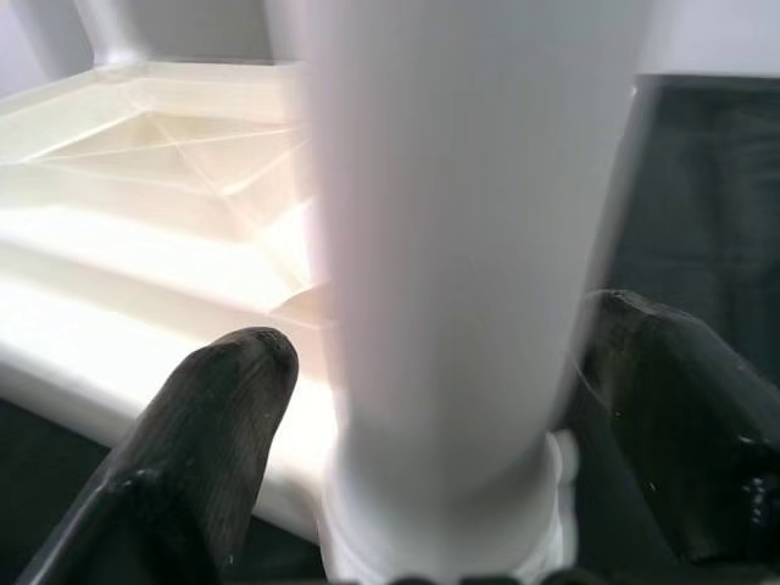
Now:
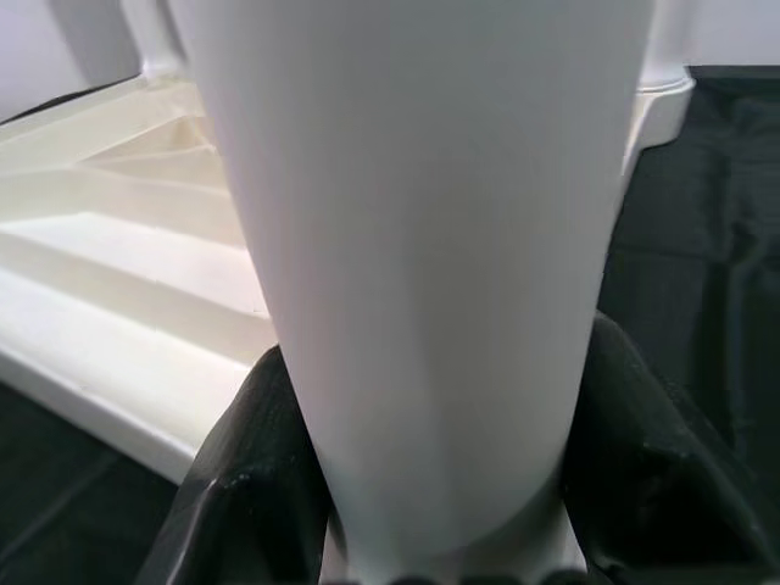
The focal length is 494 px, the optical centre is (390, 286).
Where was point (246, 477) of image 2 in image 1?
on the gripper
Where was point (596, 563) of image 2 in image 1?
on the gripper
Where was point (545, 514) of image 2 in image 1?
on the gripper
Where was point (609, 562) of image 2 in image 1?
on the gripper
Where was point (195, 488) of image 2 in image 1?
on the gripper
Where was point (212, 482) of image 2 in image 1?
on the gripper
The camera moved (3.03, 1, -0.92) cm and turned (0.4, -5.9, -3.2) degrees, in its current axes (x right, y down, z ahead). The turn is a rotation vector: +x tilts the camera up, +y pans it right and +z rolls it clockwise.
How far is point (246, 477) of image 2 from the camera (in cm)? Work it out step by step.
Match in image 1: it moves with the camera, so can't triangulate
Depth ≈ 5.5 cm
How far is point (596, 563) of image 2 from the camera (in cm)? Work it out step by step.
Match in image 1: it moves with the camera, so can't triangulate
Depth ≈ 6.1 cm
